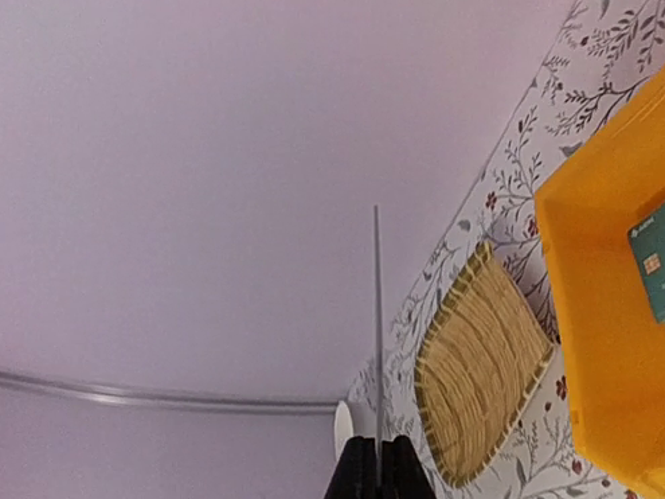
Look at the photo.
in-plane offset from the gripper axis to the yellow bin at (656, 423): right: 6 inches, down: 3 inches
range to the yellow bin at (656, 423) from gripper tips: 7 inches
